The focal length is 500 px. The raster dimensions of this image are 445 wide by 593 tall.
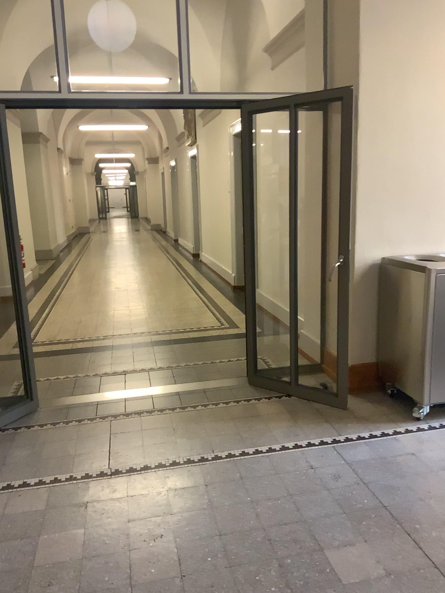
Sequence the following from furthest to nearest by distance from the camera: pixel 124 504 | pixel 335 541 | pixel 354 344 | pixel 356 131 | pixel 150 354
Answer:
pixel 150 354, pixel 354 344, pixel 356 131, pixel 124 504, pixel 335 541

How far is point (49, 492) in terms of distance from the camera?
8.49 ft

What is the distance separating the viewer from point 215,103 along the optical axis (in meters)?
3.50

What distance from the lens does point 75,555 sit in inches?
84.2

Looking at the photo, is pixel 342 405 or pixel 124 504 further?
pixel 342 405

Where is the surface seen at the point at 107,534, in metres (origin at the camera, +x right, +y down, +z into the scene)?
(-0.52, 1.07, 2.26)

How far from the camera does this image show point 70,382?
13.4ft

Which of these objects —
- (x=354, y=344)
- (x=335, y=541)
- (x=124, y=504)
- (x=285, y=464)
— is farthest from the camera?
(x=354, y=344)

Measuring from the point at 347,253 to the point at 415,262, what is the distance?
536mm

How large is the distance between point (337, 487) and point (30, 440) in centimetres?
189

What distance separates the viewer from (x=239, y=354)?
4674 millimetres

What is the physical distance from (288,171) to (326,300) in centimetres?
110

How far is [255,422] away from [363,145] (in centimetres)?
202

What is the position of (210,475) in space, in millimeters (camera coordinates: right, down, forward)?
(-62, 967, 2694)

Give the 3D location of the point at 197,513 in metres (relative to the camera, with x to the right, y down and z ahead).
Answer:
(-0.12, 1.03, 2.39)

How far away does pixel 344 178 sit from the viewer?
3.17m

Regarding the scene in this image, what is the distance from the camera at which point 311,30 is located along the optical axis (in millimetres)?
3935

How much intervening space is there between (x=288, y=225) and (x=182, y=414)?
1626mm

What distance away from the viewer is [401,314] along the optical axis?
3.31 metres

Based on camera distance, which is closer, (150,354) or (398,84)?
(398,84)

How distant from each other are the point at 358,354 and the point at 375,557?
188 cm

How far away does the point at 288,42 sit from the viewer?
4.71 metres

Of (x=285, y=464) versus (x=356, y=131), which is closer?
(x=285, y=464)
